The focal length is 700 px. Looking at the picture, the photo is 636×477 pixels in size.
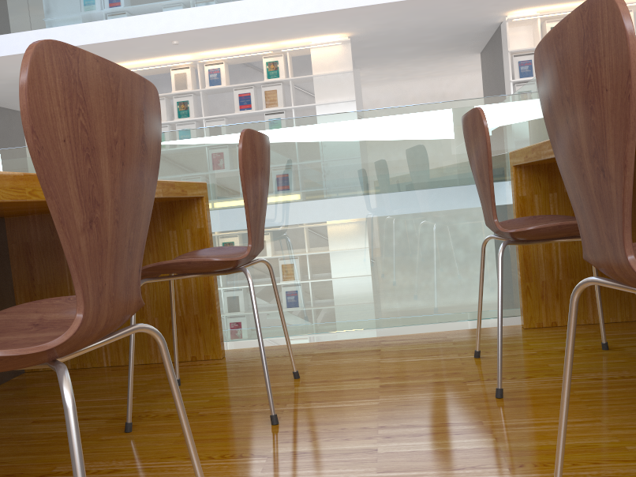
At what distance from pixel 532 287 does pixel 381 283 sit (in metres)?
0.51

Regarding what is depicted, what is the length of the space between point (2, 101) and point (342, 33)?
5.17m

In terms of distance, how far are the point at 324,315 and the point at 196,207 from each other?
59 cm

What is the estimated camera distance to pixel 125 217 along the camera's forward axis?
0.84m

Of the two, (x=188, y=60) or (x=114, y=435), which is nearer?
(x=114, y=435)

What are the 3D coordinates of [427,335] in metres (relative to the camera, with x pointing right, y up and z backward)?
(0.38, -0.34, -2.47)

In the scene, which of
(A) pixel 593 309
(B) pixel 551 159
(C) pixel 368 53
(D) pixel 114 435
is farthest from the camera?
(C) pixel 368 53

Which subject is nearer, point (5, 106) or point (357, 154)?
point (357, 154)

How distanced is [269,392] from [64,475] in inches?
18.9

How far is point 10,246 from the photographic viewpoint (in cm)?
242

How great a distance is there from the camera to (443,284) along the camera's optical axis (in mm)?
2476

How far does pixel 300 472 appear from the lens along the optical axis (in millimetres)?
1319

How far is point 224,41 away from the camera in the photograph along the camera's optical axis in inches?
306

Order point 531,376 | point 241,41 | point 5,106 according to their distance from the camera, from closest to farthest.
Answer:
1. point 531,376
2. point 241,41
3. point 5,106

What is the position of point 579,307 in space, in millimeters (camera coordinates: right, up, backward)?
(883, -234, -2400)

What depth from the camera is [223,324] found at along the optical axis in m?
2.49

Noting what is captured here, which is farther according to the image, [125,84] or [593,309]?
[593,309]

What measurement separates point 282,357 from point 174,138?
2.80 feet

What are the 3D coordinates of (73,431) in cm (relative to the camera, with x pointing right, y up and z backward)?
(-25, -19, -69)

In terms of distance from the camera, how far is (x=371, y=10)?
716 cm

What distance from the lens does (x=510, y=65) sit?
26.3 ft

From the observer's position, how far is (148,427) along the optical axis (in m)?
1.68

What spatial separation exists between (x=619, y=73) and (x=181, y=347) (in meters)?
1.91
